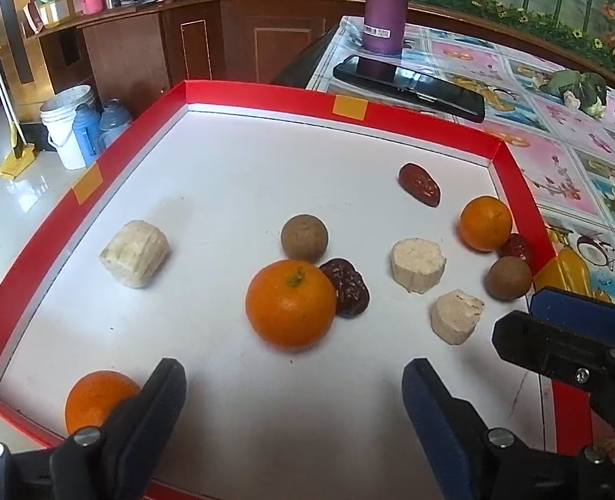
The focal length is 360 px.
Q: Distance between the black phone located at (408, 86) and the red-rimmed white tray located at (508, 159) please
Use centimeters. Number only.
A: 16.2
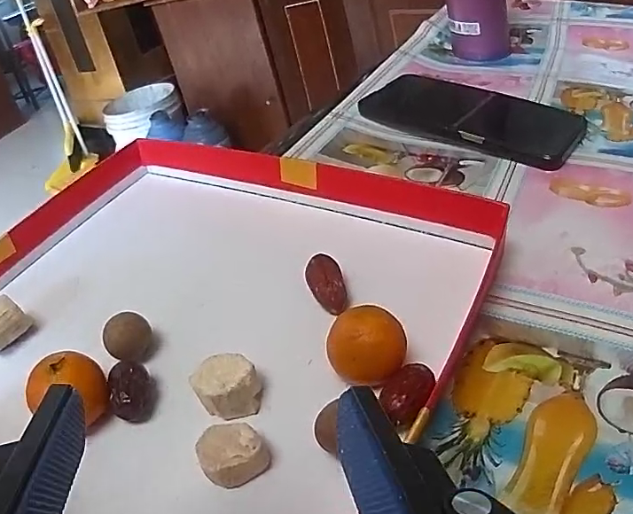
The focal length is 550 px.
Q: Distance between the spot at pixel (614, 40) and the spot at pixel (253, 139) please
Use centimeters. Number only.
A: 137.7
